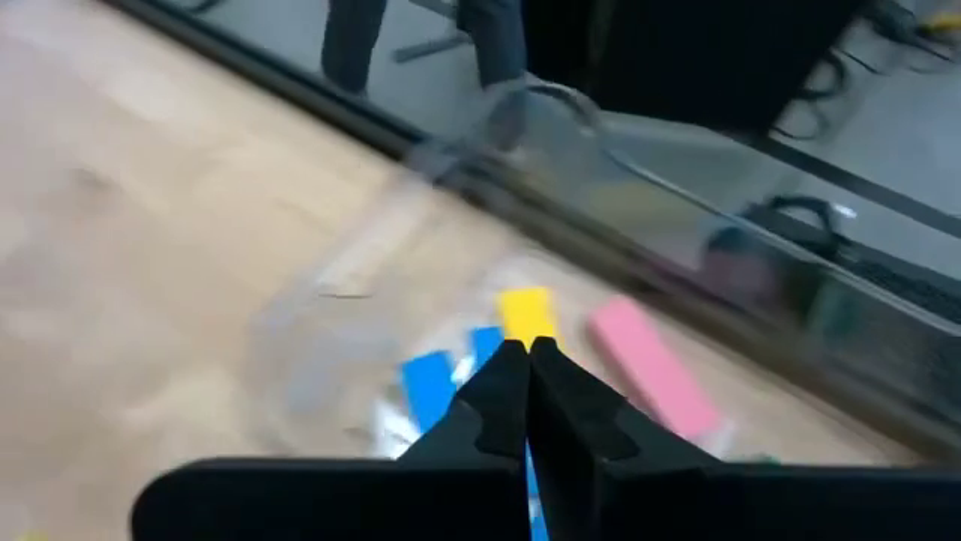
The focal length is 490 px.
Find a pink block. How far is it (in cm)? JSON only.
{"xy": [665, 388], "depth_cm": 22.9}
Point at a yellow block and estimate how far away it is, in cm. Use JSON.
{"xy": [529, 320], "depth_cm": 24.2}
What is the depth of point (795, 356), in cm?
23.5
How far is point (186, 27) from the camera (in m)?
0.347
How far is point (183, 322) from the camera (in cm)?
26.1
